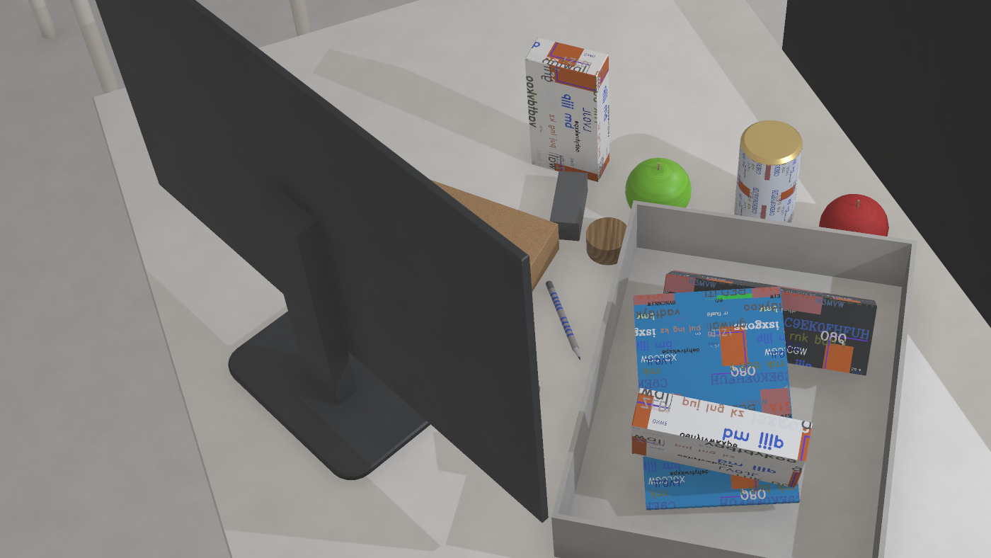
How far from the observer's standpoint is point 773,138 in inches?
64.23

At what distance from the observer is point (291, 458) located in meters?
1.561

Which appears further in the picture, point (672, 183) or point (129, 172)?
point (129, 172)

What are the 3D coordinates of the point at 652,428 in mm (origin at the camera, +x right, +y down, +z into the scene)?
(144, 136, 1396)

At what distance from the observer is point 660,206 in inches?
64.71

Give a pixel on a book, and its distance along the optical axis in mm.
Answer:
(718, 368), 1500 mm

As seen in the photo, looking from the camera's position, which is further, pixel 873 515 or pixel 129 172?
pixel 129 172

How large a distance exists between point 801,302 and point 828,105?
0.798m

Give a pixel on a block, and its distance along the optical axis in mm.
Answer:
[570,204], 1714 mm

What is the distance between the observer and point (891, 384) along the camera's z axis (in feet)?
5.128

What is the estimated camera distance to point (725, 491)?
57.64 inches

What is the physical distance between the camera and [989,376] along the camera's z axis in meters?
1.569

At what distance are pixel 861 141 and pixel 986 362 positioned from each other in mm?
664

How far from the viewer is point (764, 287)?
1518mm

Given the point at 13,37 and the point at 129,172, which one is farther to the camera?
the point at 13,37

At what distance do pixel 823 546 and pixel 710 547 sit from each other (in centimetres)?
13.9

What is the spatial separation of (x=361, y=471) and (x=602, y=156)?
479 millimetres

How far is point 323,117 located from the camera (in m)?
1.237

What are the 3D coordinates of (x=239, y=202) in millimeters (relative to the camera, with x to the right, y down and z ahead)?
(-256, -77, 1530)
